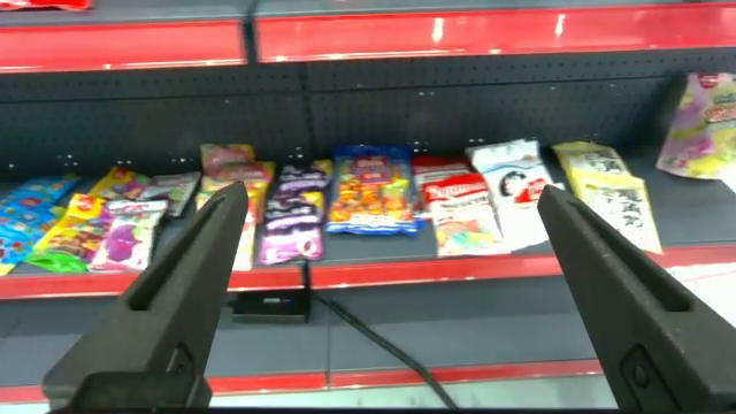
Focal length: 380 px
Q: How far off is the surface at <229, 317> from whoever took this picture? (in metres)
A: Close to 0.998 m.
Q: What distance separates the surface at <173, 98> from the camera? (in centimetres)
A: Around 72.9 cm.
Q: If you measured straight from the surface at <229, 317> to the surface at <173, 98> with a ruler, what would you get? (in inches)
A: It's about 22.3 in.
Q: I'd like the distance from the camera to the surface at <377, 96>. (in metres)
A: Roughly 0.747 m.
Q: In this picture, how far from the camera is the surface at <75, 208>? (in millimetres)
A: Depth: 737 mm.
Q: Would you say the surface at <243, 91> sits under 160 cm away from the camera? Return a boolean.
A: true
